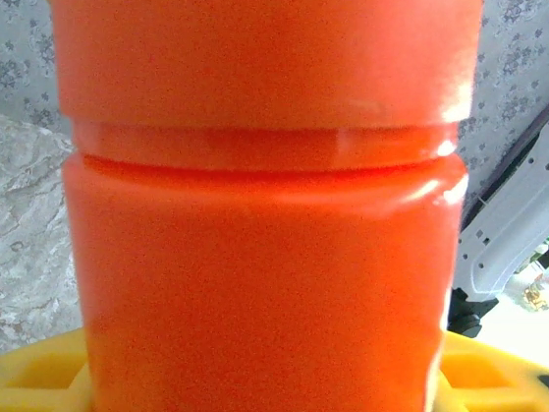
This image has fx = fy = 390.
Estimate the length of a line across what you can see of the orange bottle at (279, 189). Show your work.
Actual size ≈ 5.5 cm
Endpoints: (66, 189), (464, 189)
Size in pixels = 464 − 66 = 398 px
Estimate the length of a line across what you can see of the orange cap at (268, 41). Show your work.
Actual size ≈ 5.4 cm
Endpoints: (56, 41), (476, 41)
Size in pixels = 476 − 56 = 420 px
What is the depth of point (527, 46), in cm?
57.3
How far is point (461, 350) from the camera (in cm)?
7.1
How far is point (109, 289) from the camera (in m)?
0.052
